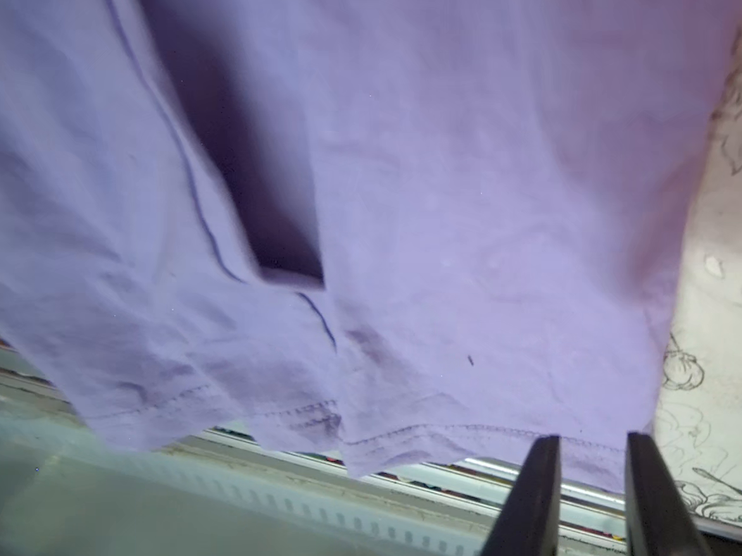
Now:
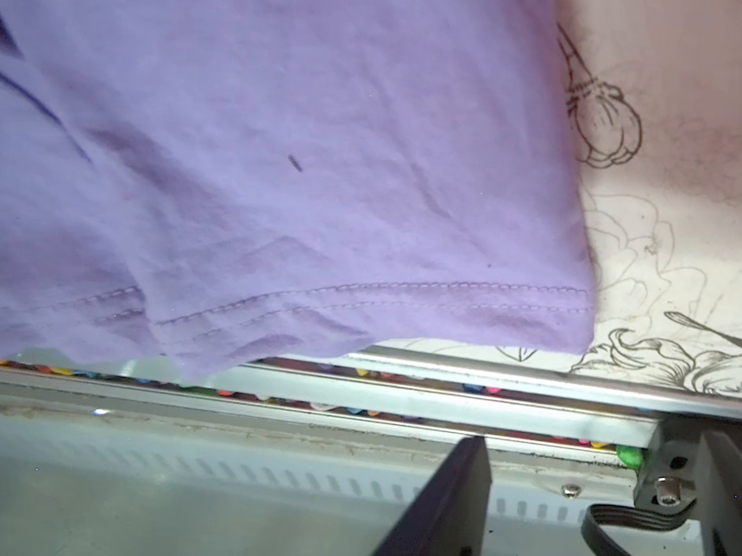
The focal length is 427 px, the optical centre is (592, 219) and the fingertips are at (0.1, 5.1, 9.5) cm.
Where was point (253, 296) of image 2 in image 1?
[409, 426]
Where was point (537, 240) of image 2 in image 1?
[618, 422]
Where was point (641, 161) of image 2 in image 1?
[699, 391]
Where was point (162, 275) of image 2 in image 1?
[361, 415]
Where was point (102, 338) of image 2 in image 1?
[290, 437]
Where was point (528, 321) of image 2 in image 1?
[599, 468]
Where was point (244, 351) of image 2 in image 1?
[392, 461]
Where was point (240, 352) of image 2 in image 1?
[390, 462]
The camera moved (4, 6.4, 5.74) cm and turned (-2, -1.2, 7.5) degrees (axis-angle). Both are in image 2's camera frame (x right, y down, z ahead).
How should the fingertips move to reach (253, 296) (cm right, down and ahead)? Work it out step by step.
Same point in image 1: (409, 426)
Lens distortion: small
With the camera's turn undone = (409, 426) rotated by (2, 1.2, -7.5) degrees = (449, 427)
Shift in x = 449 − 253 = 196 px
Pixels from centre = 449 − 592 = -143 px
Depth = (focal length × move right − pixels from centre × move ahead) / shift = (427 × 4 − (-143) × 5.74) / 196 = (1708 − (-820.82)) / 196 = 2528.82 / 196 = 12.9 cm
Right of the camera = (x − centre x) × depth / focal length = (253 − 592) × 12.9 / 427 = -10.2 cm
Down from the camera = (y − centre y) × depth / focal length = (296 − 219) × 12.9 / 427 = 2.3 cm
Offset = (right, down, depth) − fingertips = (-10.2, 2.3, 12.9) − (0.1, 5.1, 9.5) = (-10.3, -2.8, 3.4) cm
Between the fingers? no
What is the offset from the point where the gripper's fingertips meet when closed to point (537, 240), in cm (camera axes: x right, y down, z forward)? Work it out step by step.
Same point in image 1: (618, 422)
Lens distortion: small, but non-square pixels can throw off triangulation
Depth ≈ 12.2 cm
Right of the camera = (x − centre x) × depth / focal length = (537 − 592) × 12.2 / 427 = -1.6 cm
Down from the camera = (y − centre y) × depth / focal length = (240 − 219) × 12.2 / 427 = 0.6 cm
Offset = (right, down, depth) − fingertips = (-1.6, 0.6, 12.2) − (0.1, 5.1, 9.5) = (-1.7, -4.5, 2.7) cm
Between the fingers? no
